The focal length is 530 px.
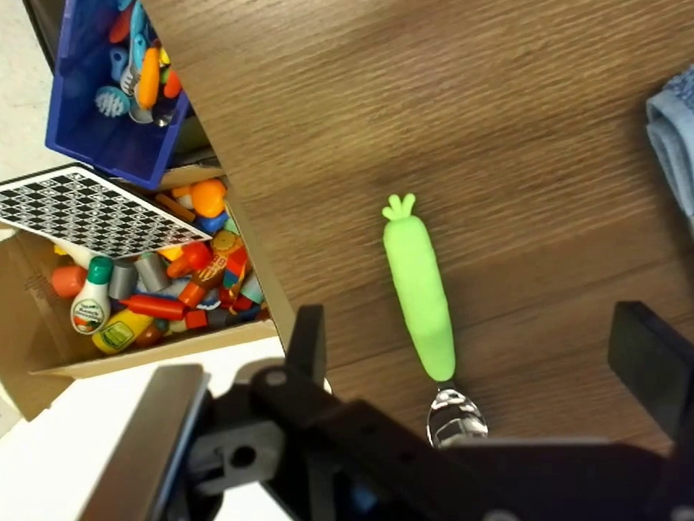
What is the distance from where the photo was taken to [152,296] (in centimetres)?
88.4

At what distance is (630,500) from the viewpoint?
78mm

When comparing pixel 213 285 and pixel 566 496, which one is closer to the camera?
pixel 566 496

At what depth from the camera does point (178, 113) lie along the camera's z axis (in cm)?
58.9

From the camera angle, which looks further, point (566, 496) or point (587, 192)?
point (587, 192)

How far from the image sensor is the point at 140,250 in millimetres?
833

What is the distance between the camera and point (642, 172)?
0.713 ft

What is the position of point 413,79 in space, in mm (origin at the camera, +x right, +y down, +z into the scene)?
(27, -73, 215)

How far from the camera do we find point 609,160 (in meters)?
0.22

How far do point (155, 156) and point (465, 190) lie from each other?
518 mm

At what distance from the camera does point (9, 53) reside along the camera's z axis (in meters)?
0.85

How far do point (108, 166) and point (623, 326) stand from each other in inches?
23.73

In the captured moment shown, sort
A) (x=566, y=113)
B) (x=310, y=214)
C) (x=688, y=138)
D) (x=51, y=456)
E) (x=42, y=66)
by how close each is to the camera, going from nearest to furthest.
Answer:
(x=688, y=138) → (x=566, y=113) → (x=310, y=214) → (x=42, y=66) → (x=51, y=456)

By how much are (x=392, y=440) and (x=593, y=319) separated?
192 millimetres

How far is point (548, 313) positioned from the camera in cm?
24.7

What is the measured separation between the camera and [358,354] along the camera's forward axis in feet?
0.88

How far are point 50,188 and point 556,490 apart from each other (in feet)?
2.23

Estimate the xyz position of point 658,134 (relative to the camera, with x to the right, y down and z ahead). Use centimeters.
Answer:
(12.0, -4.8, 19.8)

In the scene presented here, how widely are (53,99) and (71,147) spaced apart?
5.4 centimetres

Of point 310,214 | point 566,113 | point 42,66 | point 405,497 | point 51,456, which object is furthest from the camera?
point 51,456

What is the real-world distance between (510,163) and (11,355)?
0.81 metres

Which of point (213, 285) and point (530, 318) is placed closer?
point (530, 318)

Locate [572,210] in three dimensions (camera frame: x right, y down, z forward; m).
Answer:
(0.099, -0.022, 0.227)
